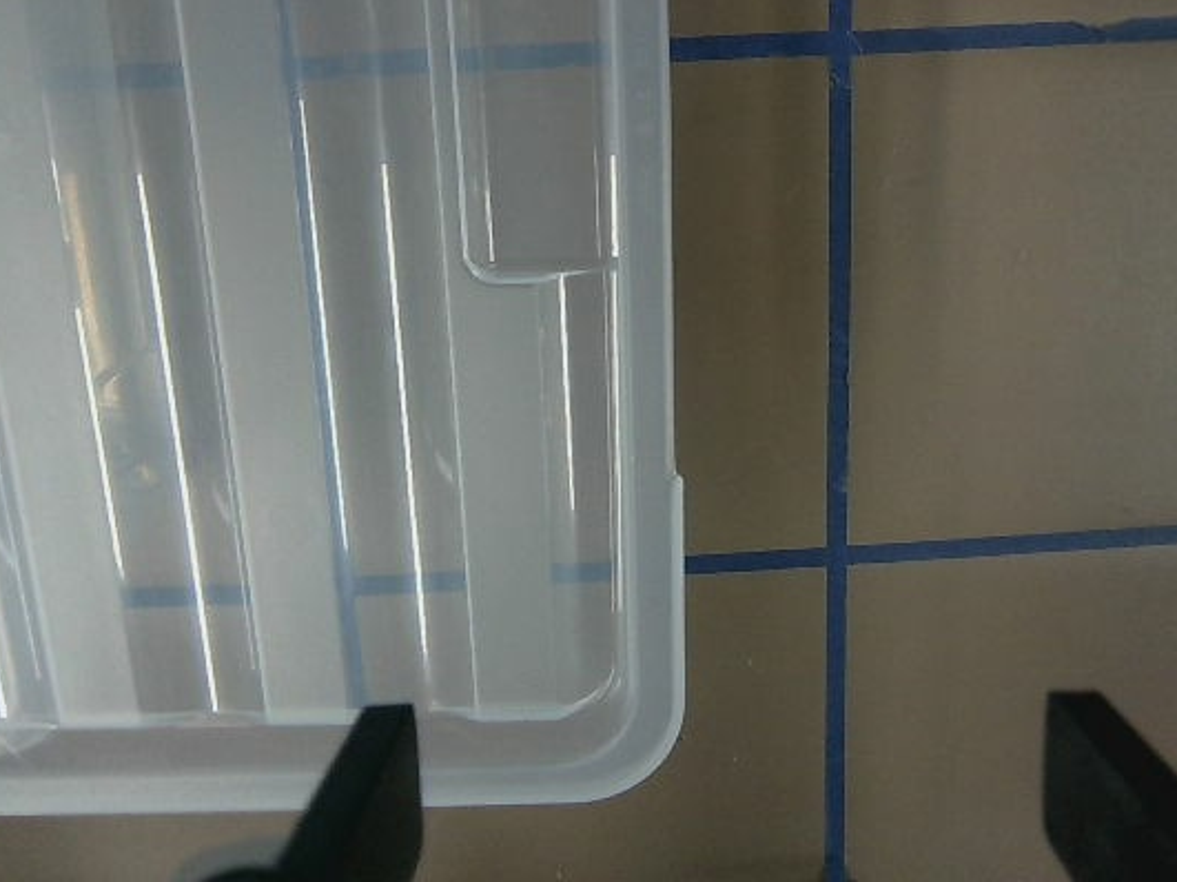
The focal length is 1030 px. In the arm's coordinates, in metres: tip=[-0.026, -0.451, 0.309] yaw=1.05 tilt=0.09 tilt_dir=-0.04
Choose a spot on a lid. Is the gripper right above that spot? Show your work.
Lid: pixel (302, 178)
Spot straight below the gripper: (665, 427)
Gap right in the picture: about -0.148 m
Gap up in the picture: about 0.080 m
Picture right, in the arm's axes = (cos(yaw), sin(yaw)) = (cos(1.05), sin(1.05)) = (0.498, 0.867)
Picture up, in the arm's axes = (-sin(yaw), cos(yaw)) = (-0.867, 0.498)
Move = gap right * picture right + gap up * picture up = -0.148 * (0.498, 0.867) + 0.080 * (-0.867, 0.498) = (-0.143, -0.088) m
Target = tip + move = (-0.026, -0.451) + (-0.143, -0.088) = (-0.169, -0.539) m
Length of the move = sqrt((-0.143)^2 + (-0.088)^2) = 0.168 m
Lined up (within 0.02 m)? 0.168 >= 0.02, so no
